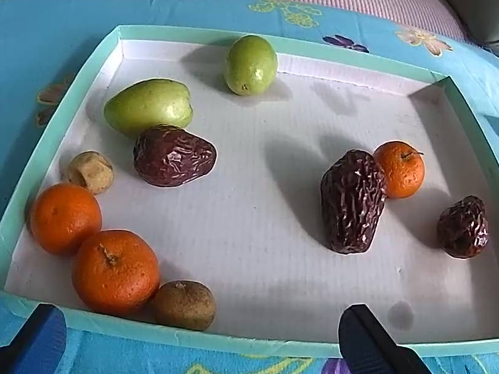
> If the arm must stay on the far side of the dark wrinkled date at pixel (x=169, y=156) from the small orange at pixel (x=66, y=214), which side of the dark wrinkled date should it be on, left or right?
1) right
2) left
1
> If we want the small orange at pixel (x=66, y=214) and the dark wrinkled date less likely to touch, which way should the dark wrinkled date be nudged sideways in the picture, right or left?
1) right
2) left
1
